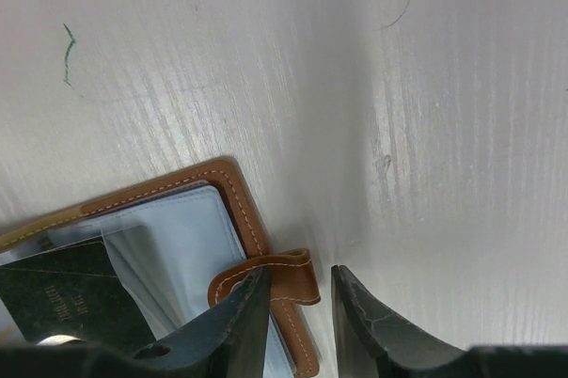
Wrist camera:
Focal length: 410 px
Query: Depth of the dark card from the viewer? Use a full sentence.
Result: Along the camera's viewing axis, the dark card is 14.9 cm out.
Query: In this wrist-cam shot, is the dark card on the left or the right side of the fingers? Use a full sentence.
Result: Aligning the TCP with the dark card requires a shift to the left.
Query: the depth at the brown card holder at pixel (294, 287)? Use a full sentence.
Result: Relative to the camera, the brown card holder sits at a depth of 15.3 cm.
